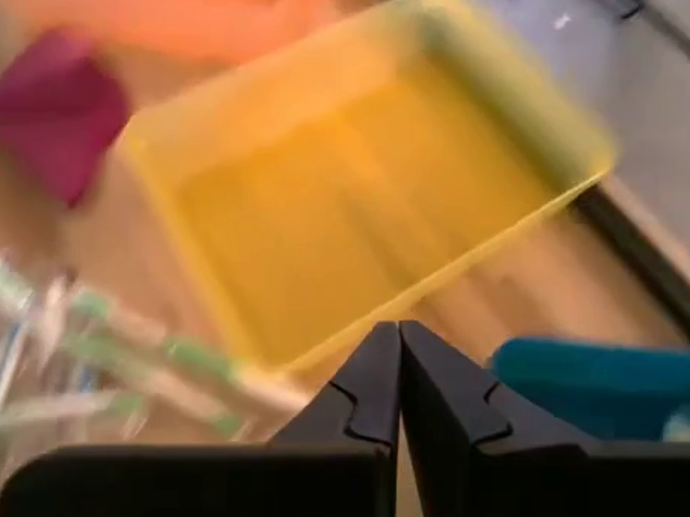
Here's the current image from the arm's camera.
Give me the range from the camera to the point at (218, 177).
~13.9 inches
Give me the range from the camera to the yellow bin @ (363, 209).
~13.5 inches
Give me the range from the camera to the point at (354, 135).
~14.4 inches
